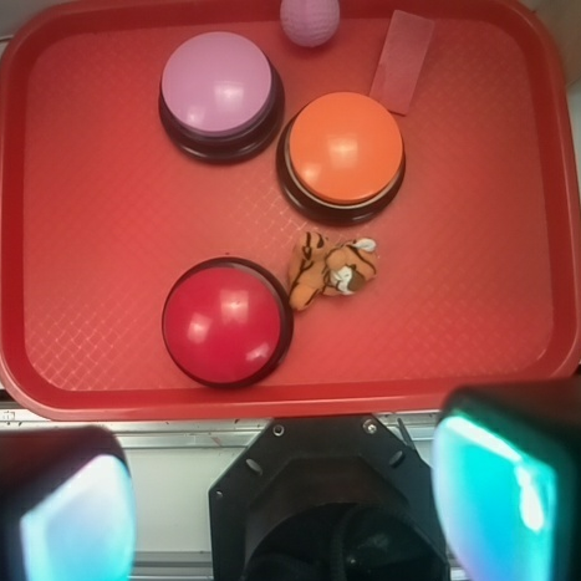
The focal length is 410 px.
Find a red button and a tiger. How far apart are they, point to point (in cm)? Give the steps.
Red button: at (224, 322), depth ≈ 24.3 cm
Tiger: at (332, 269), depth ≈ 24.9 cm
Difference in the image plane ≈ 7.2 cm
Depth difference = 24.9 − 24.3 = 0.6 cm
Straight-line distance = √(difference in the image plane² + depth difference²) = √(7.2² + 0.6²) = 7.2 cm
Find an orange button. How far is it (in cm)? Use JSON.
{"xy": [342, 152], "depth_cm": 25.2}
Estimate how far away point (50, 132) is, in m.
0.285
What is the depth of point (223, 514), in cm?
25.1
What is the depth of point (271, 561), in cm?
18.9
